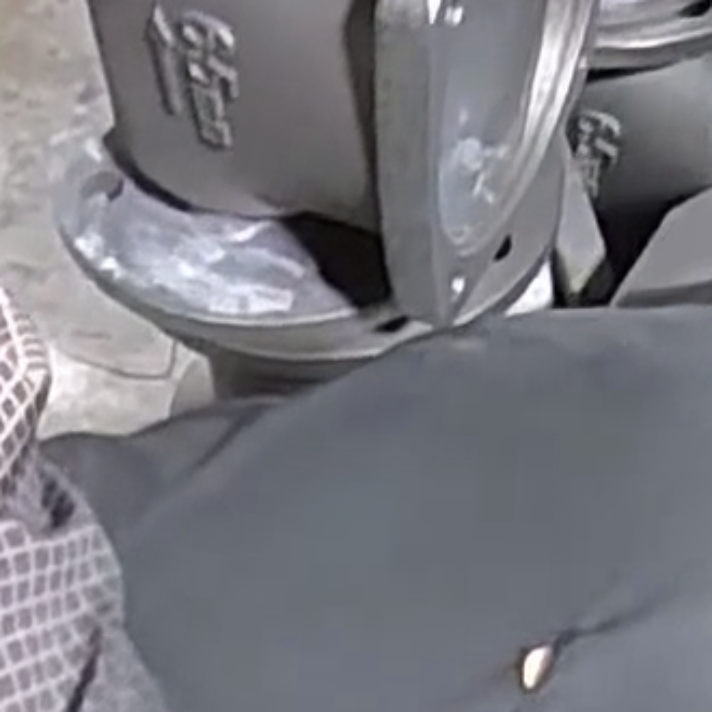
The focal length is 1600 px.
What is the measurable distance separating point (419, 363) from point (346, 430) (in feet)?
0.054

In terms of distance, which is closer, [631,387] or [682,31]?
[631,387]

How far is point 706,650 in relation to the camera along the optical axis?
0.222 m

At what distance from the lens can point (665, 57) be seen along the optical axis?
2.154ft

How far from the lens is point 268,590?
9.79 inches

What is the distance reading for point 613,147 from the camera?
70.0 cm

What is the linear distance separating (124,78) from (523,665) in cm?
33.9

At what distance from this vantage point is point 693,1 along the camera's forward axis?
2.099 ft

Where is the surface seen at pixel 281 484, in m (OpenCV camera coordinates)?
(-0.012, 0.021, 0.260)

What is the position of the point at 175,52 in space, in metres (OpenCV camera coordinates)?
(-0.055, -0.093, 0.483)

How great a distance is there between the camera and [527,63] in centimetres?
54.3

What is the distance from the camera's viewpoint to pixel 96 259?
571 mm

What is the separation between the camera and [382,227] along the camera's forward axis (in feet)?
1.574

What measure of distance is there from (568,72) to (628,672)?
1.222ft

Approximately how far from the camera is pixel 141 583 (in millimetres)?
254

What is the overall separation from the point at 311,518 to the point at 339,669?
1.05 inches

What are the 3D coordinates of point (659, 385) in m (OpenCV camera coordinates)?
(0.046, 0.004, 0.242)

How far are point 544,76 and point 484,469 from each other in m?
0.328

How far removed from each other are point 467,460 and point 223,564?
0.042m

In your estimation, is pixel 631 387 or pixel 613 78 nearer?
pixel 631 387
